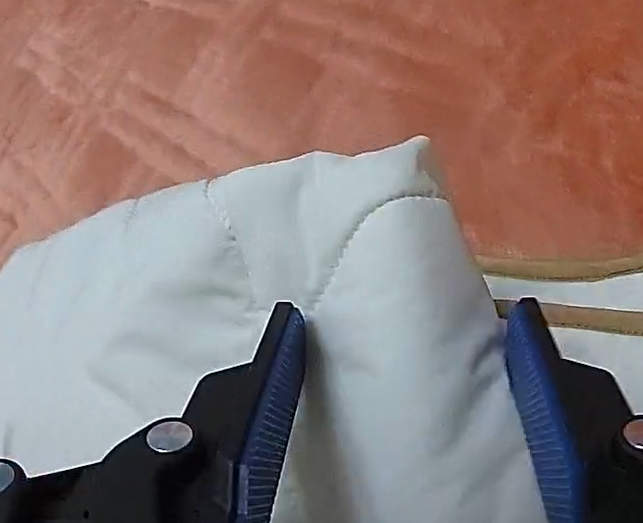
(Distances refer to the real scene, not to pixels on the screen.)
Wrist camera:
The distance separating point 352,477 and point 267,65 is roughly twenty-five centimetres.
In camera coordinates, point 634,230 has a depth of twenty-one centimetres.
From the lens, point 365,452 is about twelve centimetres away.
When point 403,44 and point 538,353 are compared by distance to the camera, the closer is point 538,353.
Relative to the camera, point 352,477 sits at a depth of twelve centimetres.
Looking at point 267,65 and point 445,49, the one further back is point 267,65.
